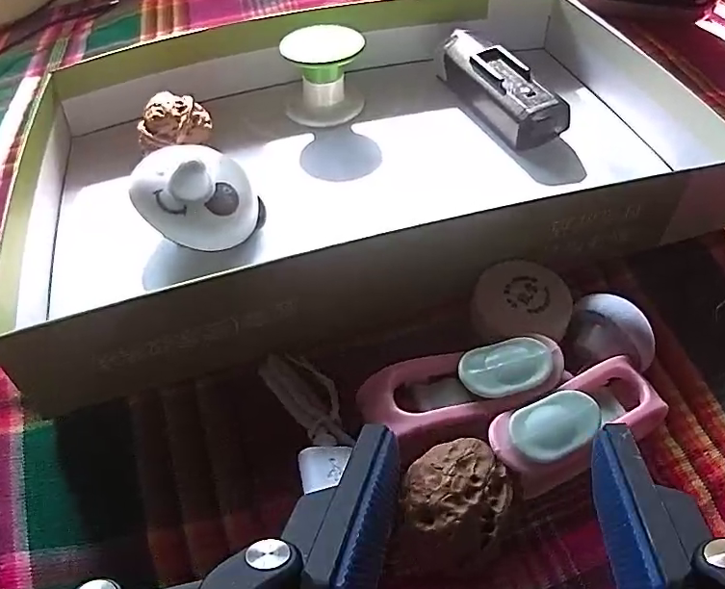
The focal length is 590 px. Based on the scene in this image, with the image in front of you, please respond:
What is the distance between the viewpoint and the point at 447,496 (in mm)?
113

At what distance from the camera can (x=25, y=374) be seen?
0.445ft

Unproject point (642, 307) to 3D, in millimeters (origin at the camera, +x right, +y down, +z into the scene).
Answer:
(88, 4, 172)

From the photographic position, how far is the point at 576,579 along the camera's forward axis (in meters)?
0.120

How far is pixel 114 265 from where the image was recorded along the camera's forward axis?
0.620 feet

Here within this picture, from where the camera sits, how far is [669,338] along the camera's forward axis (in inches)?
6.46

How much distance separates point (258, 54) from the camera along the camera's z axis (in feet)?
0.801

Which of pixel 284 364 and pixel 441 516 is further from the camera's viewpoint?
pixel 284 364

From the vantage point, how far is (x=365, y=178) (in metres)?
0.212

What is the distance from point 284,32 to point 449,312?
150 mm

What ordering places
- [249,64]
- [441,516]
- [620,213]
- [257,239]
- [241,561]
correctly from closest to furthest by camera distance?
1. [241,561]
2. [441,516]
3. [620,213]
4. [257,239]
5. [249,64]

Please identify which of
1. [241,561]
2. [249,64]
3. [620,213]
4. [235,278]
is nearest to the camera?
[241,561]

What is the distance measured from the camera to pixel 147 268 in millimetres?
188

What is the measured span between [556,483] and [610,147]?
155 millimetres

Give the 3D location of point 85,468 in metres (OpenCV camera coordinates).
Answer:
(-0.078, 0.046, 0.146)

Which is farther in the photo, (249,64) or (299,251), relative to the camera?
(249,64)

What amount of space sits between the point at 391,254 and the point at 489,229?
0.027m

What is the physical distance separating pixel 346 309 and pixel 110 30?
0.929ft

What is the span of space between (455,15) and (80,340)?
0.216 meters

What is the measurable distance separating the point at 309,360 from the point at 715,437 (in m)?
0.116

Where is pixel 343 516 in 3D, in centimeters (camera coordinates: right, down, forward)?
(-0.4, 3.5, 9.1)

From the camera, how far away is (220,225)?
18.2 cm

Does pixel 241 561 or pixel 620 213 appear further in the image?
pixel 620 213
